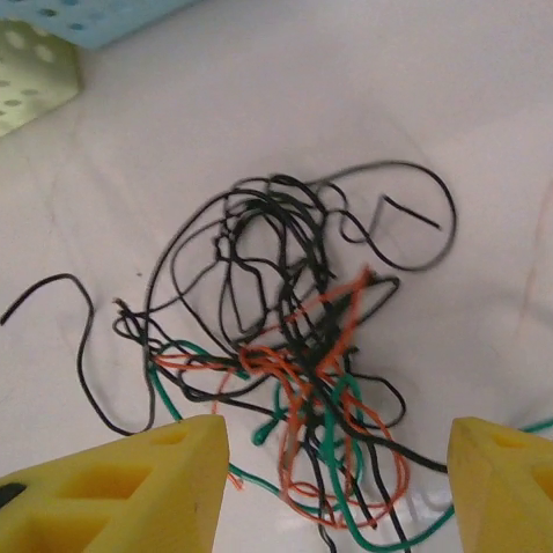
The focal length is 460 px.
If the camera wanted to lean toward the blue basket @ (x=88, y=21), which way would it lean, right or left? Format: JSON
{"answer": "left"}
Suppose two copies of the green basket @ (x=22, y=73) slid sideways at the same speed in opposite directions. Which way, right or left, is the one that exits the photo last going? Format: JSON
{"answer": "right"}
